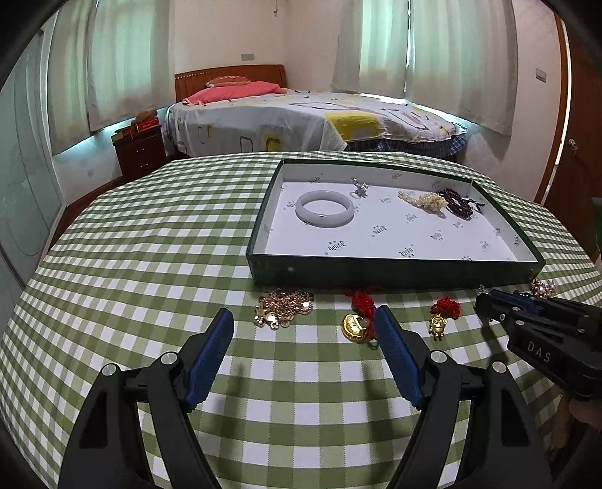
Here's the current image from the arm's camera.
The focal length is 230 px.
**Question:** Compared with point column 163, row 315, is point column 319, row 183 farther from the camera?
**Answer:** Yes.

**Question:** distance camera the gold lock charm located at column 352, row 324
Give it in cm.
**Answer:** Around 15.7 cm.

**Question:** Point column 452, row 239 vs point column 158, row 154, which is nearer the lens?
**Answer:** Point column 452, row 239.

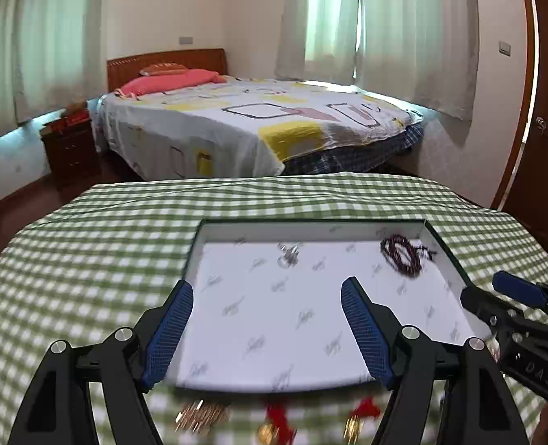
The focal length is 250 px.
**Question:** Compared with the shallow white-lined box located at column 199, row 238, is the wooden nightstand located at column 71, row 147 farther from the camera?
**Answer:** Yes.

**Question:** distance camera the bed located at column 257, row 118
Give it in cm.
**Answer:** Around 65.3 cm.

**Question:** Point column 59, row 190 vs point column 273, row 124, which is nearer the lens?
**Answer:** Point column 273, row 124.

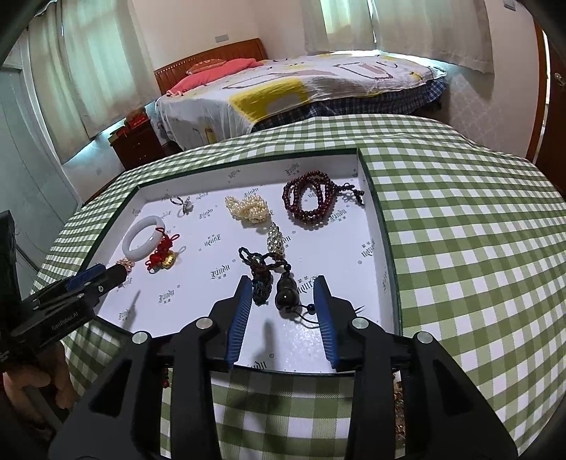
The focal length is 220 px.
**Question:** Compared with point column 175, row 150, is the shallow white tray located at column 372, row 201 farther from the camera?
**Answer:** No.

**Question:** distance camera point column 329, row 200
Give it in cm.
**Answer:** Around 20.6 cm.

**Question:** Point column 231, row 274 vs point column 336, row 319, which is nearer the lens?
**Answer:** Point column 336, row 319.

